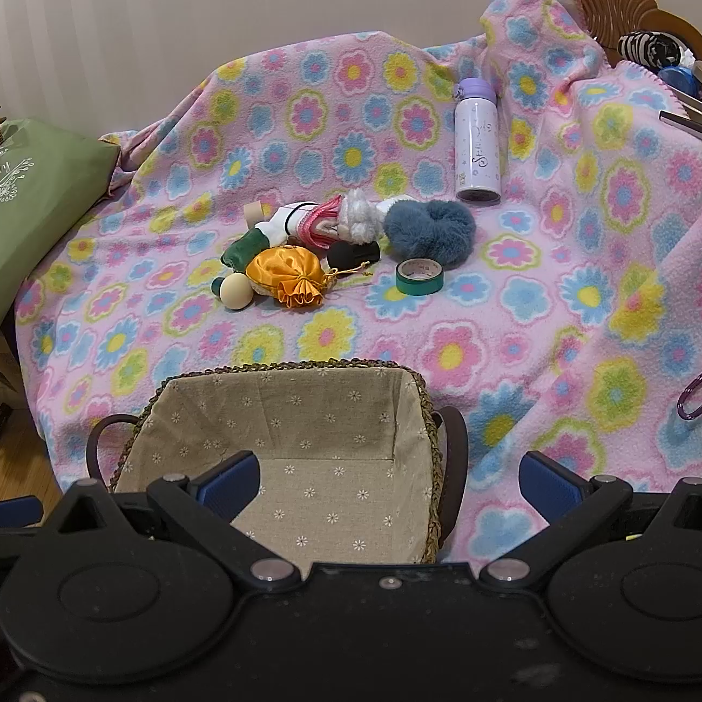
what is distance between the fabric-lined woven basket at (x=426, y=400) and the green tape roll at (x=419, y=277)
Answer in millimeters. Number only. 154
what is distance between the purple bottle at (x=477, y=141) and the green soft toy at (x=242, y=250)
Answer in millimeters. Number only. 340
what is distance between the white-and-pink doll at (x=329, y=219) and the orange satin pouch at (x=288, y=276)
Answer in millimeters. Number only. 121
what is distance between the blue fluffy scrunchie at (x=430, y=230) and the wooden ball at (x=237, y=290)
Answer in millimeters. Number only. 212
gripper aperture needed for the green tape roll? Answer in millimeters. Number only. 46
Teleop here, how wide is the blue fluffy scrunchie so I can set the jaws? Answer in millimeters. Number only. 100
